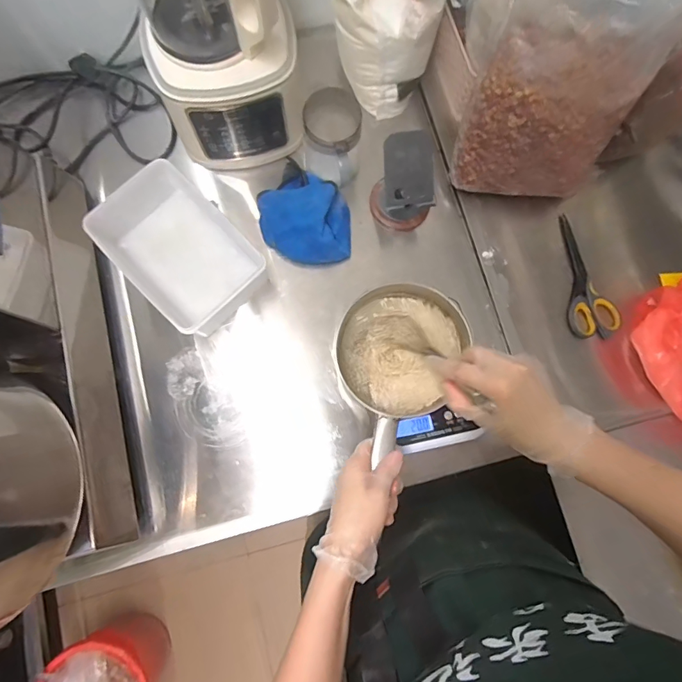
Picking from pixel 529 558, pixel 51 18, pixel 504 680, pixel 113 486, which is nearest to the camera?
pixel 504 680

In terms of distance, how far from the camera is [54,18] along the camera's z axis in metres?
0.61

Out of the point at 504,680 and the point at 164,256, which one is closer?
the point at 504,680

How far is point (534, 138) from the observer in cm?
54.8

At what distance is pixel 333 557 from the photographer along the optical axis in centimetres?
38.2

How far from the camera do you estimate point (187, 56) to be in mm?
507

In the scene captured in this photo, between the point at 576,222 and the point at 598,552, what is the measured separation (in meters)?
0.99

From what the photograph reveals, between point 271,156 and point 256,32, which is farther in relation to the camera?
point 271,156

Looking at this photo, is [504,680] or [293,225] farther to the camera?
[293,225]

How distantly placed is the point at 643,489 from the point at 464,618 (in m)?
0.19

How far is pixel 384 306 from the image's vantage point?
21.98 inches

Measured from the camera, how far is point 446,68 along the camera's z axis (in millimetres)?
671

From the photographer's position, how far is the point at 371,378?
54.9cm

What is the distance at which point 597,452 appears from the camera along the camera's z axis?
37.5 cm

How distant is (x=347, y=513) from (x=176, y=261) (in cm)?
44.1

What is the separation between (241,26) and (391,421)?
478 mm

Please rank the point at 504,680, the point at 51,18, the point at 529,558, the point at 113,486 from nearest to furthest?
the point at 504,680, the point at 529,558, the point at 113,486, the point at 51,18

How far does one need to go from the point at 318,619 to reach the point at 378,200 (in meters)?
0.54

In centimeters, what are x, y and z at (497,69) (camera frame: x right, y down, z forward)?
(19.0, -33.1, 51.4)

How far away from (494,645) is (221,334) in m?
0.48

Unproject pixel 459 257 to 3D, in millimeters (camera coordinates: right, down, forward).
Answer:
(181, -127, 647)

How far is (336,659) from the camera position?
14.15 inches

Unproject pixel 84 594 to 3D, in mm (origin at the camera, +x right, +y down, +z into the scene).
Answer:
(-781, 771, 1284)
